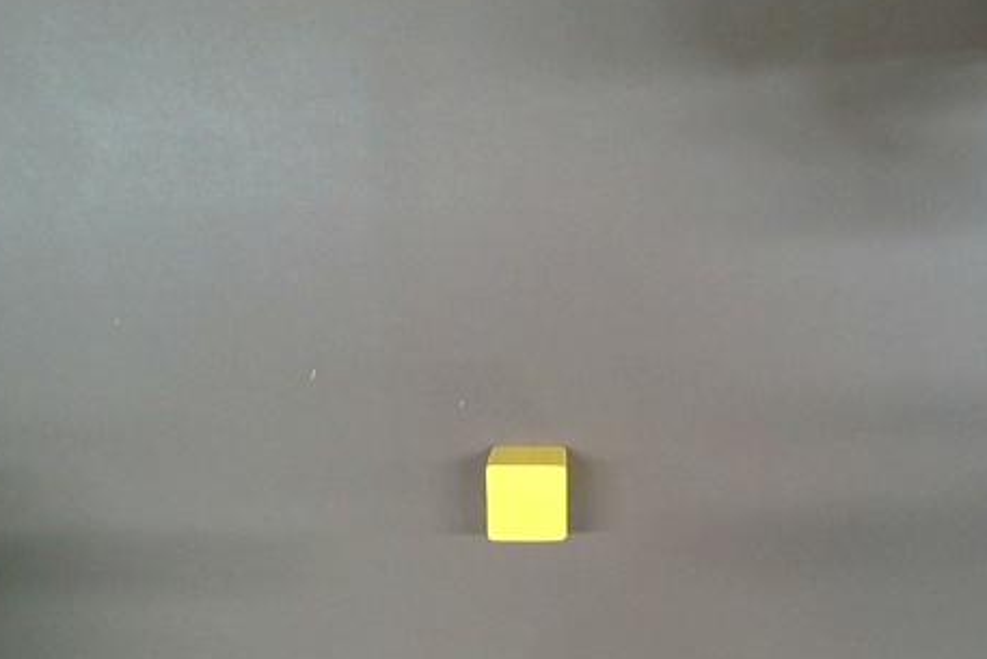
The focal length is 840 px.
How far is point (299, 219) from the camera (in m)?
0.526
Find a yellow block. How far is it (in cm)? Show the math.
Pixel: (525, 476)
Opposite edges: (487, 494), (566, 494)
Size in pixels = 566 - 487 = 79 px
Physical size ≈ 4.9 cm
Distance = focal length × physical size / size in pixels = 840 × 4.9 / 79 = 52.1 cm
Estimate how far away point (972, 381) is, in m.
0.548
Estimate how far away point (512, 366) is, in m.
0.547
